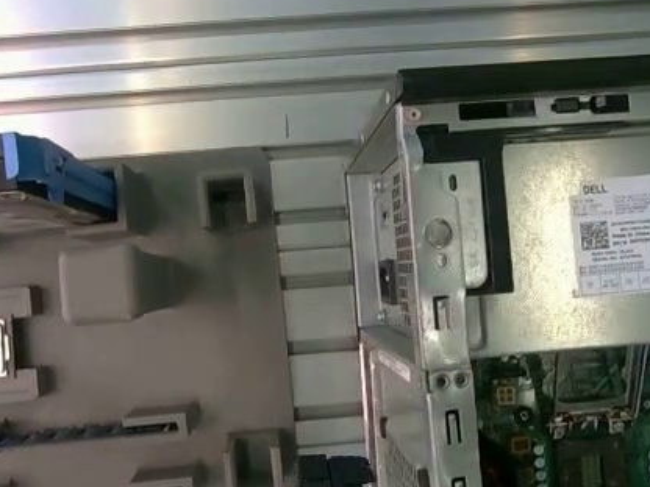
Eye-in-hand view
The surface at (x=42, y=391) closer than the surface at (x=560, y=169)?
Answer:
No.
Compare the depth of the surface at (x=352, y=50) and the surface at (x=125, y=181); which is closer to the camera?
Answer:
The surface at (x=125, y=181).
Tell me the distance between the camera and the surface at (x=488, y=373). No need to be exact. Spell it out.
Answer:
Fourteen inches.
depth of the surface at (x=289, y=122)
No need to be exact. Spell it out.
Answer:
Fifteen inches.
How far away from the viewer does the surface at (x=438, y=8) sit? No need to be exact. Spell it out.
Answer:
Fifteen inches.
